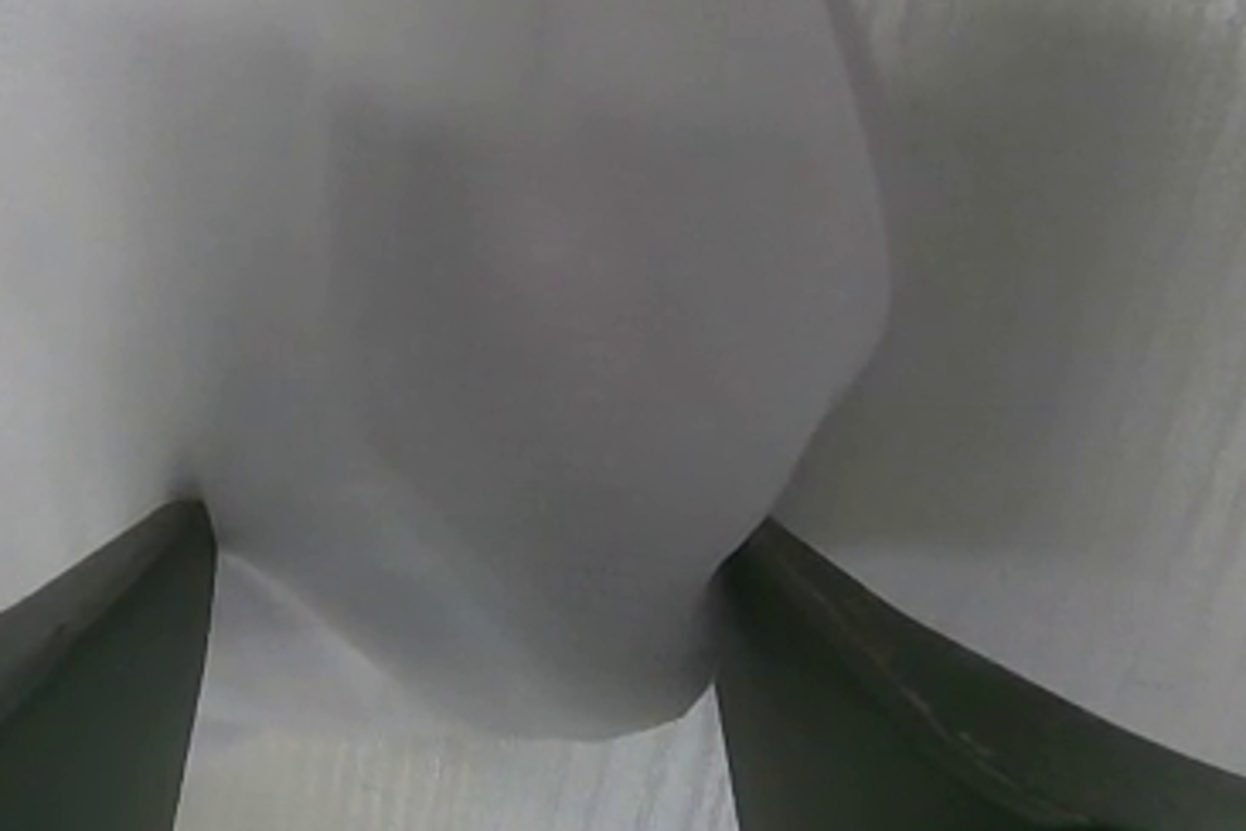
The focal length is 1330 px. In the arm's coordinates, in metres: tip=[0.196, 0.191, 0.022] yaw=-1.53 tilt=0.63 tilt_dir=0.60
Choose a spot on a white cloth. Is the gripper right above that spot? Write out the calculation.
White cloth: pixel (219, 73)
Going straight down, the gripper lands at: (450, 545)
Error right in the picture ~ -0.029 m
Error up in the picture ~ 0.050 m
Picture right, in the arm's axes = (cos(yaw), sin(yaw)) = (cos(-1.53), sin(-1.53)) = (0.041, -0.999)
Picture up, in the arm's axes = (-sin(yaw), cos(yaw)) = (0.999, 0.041)
Move = error right * picture right + error up * picture up = -0.029 * (0.041, -0.999) + 0.050 * (0.999, 0.041) = (0.049, 0.031) m
Goal = tip + move = (0.196, 0.191) + (0.049, 0.031) = (0.245, 0.222) m
Distance to move = sqrt(0.049**2 + 0.031**2) = 0.058 m
Lined up (within 0.02 m)? 0.058 >= 0.02, so no
